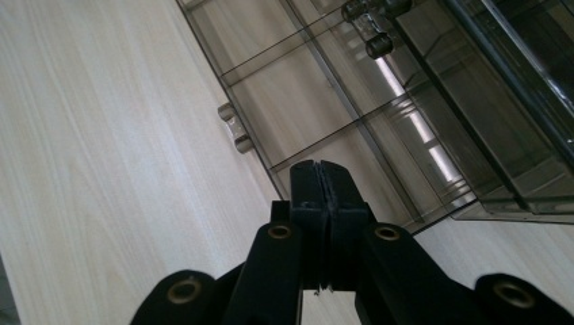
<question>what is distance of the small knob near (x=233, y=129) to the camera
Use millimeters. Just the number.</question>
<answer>192</answer>
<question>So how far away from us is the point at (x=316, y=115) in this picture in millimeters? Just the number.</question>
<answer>204</answer>
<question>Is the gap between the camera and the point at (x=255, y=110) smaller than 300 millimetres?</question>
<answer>yes</answer>
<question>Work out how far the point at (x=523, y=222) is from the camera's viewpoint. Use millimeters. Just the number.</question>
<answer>183</answer>
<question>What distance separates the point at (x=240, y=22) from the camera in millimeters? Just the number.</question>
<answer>220</answer>
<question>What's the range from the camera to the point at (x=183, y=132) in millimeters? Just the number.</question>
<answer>212</answer>
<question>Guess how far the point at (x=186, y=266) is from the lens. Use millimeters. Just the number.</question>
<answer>197</answer>
